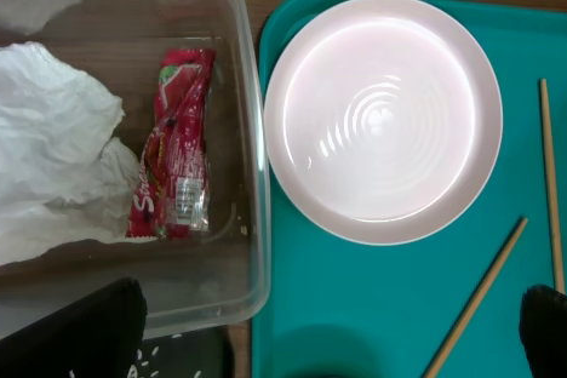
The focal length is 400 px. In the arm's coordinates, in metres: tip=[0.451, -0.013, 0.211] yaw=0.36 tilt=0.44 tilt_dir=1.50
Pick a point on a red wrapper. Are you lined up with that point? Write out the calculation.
Red wrapper: at (176, 141)
Spot straight below the gripper: (278, 188)
Gap right in the image ~ -0.071 m
Gap up in the image ~ 0.036 m
Image right, in the arm's axes = (cos(yaw), sin(yaw)) = (cos(0.36), sin(0.36)) = (0.936, 0.352)
Image up, in the arm's axes = (-sin(yaw), cos(yaw)) = (-0.352, 0.936)
Move = gap right * image right + gap up * image up = -0.071 * (0.936, 0.352) + 0.036 * (-0.352, 0.936) = (-0.079, 0.009) m
Target = tip + move = (0.451, -0.013) + (-0.079, 0.009) = (0.372, -0.004) m
Distance to move = sqrt((-0.079)**2 + 0.009**2) = 0.080 m
Lined up (within 0.02 m)? 0.080 >= 0.02, so no
